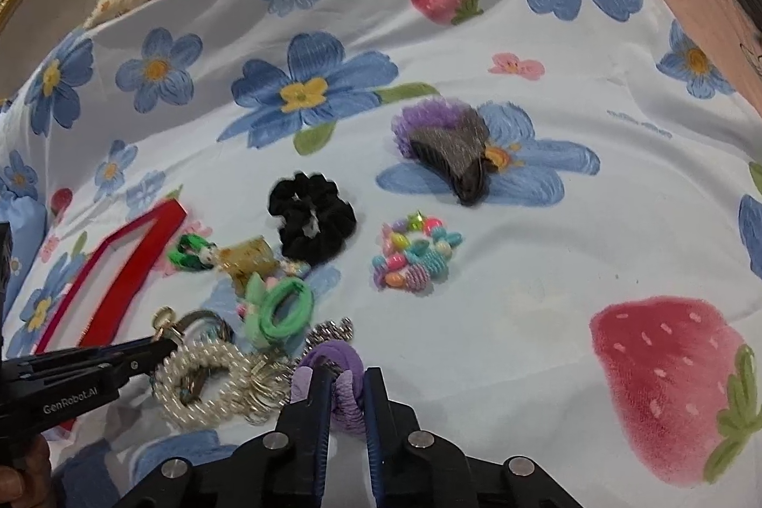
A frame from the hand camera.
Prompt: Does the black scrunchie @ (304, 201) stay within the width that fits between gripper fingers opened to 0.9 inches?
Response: No.

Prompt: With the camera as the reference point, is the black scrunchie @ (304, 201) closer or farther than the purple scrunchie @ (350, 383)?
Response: Farther.

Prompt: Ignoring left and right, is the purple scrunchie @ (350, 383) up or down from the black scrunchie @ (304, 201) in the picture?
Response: Down.

